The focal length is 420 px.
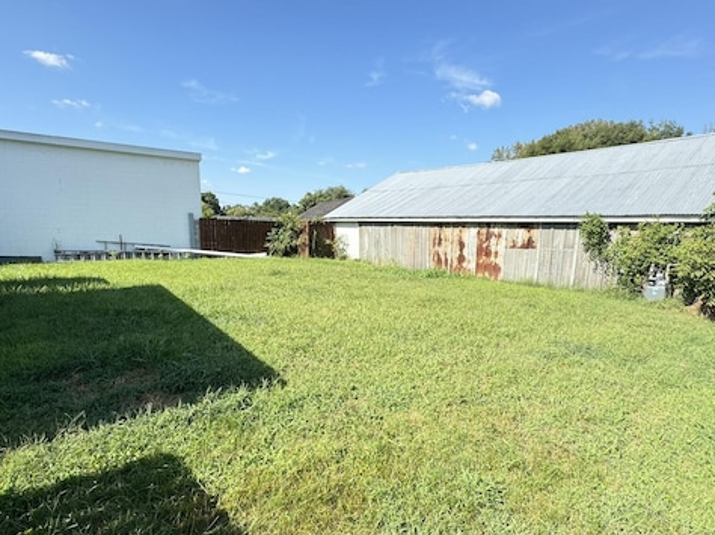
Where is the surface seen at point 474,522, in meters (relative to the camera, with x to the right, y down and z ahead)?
(0.58, 1.28, 2.00)

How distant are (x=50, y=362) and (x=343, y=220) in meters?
13.7

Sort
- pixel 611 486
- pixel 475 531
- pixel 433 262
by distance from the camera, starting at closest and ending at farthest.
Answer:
pixel 475 531, pixel 611 486, pixel 433 262

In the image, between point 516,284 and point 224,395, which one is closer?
point 224,395

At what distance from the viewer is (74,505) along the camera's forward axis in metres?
1.85

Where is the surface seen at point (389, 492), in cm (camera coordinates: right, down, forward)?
(17, 122, 216)

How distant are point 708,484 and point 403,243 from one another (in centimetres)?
1254

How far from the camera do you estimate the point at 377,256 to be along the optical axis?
15.6 metres

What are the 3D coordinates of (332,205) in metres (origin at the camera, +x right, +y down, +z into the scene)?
(-2.16, -5.01, 35.17)

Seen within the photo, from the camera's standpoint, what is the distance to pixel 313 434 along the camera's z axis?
2.68m

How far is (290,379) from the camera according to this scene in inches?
139

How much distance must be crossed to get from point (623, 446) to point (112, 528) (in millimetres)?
3121

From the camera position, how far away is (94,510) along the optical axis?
1.82 m

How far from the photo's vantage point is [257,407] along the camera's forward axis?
2.96 meters

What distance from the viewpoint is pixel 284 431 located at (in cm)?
268

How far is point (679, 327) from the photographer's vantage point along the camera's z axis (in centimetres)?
666

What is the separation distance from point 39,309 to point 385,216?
1151cm

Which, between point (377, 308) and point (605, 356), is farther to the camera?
point (377, 308)

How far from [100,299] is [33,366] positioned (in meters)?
3.00

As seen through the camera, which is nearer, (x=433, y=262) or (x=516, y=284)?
(x=516, y=284)

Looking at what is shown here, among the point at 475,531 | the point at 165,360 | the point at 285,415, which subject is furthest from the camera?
the point at 165,360

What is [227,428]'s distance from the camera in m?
2.66

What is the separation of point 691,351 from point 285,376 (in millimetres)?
5063
